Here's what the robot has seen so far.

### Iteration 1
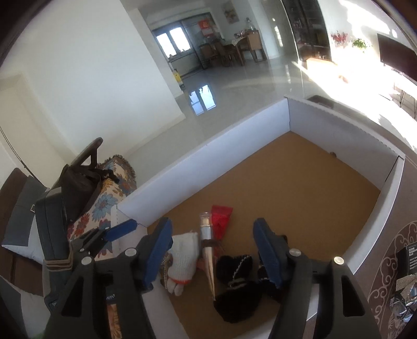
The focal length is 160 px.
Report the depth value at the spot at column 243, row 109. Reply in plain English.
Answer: Seen from the camera, the spot at column 243, row 109 lies at a depth of 77.6 inches.

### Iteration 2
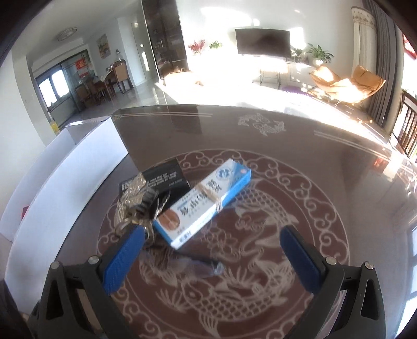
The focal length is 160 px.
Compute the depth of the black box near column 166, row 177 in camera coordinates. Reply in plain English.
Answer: The black box near column 166, row 177 appears at a camera distance of 8.2 inches.
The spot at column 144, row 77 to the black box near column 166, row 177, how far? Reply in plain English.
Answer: The straight-line distance between the spot at column 144, row 77 and the black box near column 166, row 177 is 196.3 inches.
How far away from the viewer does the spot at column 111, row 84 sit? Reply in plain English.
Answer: The spot at column 111, row 84 has a depth from the camera of 131.1 inches.
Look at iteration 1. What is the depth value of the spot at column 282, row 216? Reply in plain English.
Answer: By my estimate, the spot at column 282, row 216 is 9.6 inches from the camera.
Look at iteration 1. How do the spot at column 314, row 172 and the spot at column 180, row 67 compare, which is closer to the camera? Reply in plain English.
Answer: Comparing how far the spot at column 314, row 172 and the spot at column 180, row 67 are from the camera, the nearer is the spot at column 314, row 172.
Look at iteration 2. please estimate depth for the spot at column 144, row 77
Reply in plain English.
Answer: From the lens, the spot at column 144, row 77 is about 147.2 inches away.
